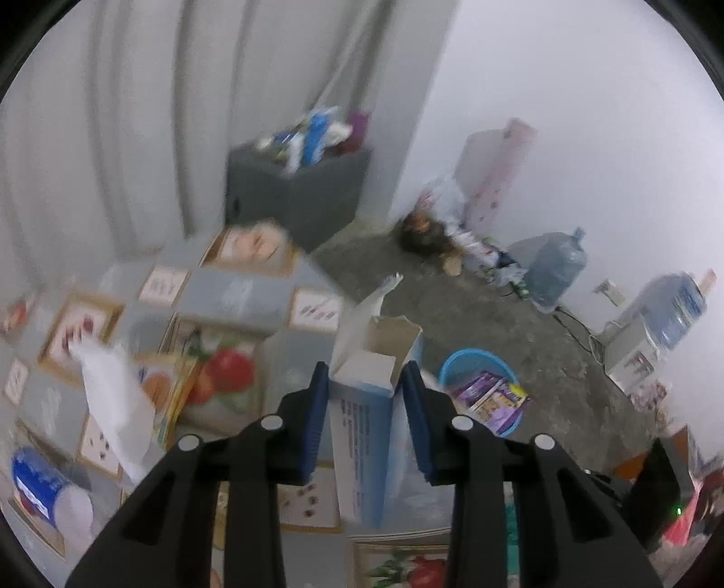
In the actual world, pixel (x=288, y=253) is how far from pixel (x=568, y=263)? Close to 54 inches.
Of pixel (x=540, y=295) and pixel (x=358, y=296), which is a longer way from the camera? Pixel (x=540, y=295) is farther.
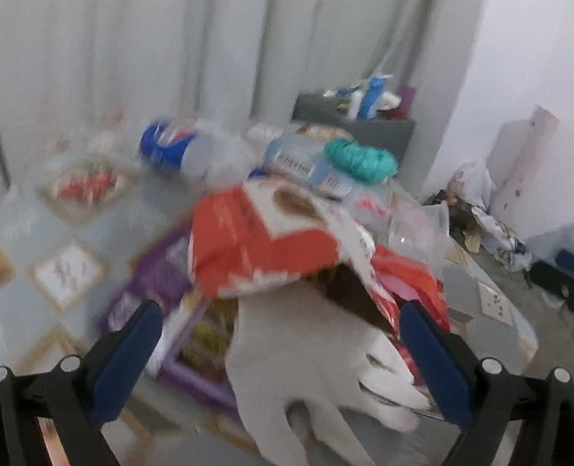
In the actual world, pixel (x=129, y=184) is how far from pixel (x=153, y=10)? Close to 36 inches.
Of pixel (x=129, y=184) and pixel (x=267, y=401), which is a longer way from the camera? Pixel (x=129, y=184) is farther.
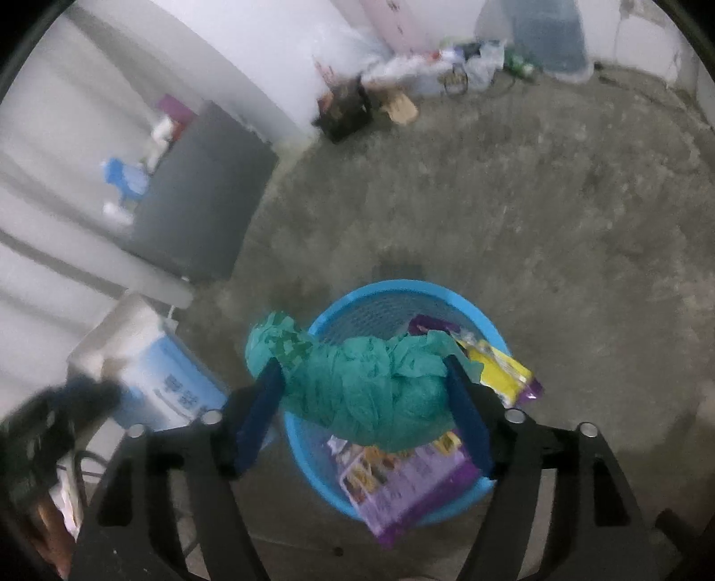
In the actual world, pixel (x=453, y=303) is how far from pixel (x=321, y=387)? Close to 6 inches.
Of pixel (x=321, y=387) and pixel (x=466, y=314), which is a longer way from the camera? Pixel (x=466, y=314) is farther.
